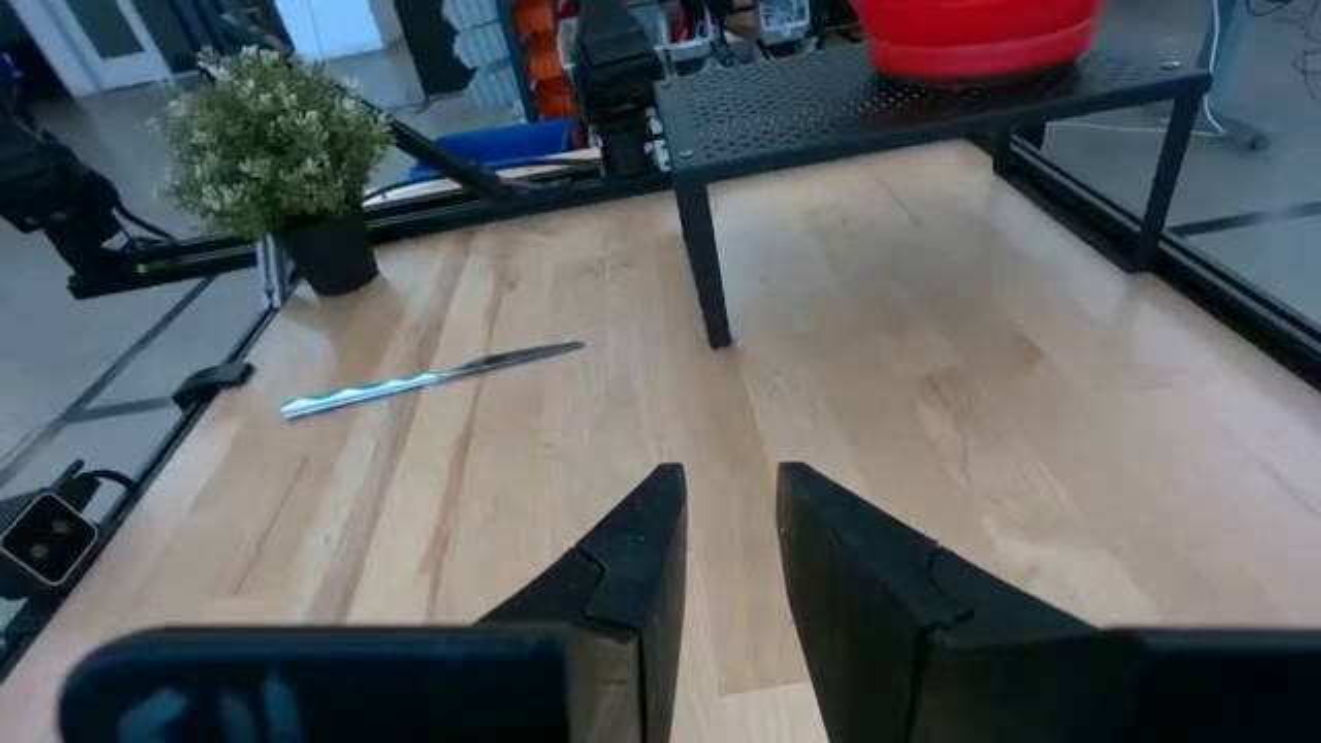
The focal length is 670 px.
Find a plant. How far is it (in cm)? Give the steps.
Pixel: (277, 141)
Edge pixels: (250, 237), (295, 59)
Size in pixels = sqrt((295 - 250)^2 + (237 - 59)^2) = 184 px
Real size: about 15.7 cm
Depth = focal length * real size / size in pixels = 670 * 15.7 / 184 = 57.2 cm
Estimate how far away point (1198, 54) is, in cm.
256.3
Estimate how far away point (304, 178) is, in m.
0.541
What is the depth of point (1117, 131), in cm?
248.3
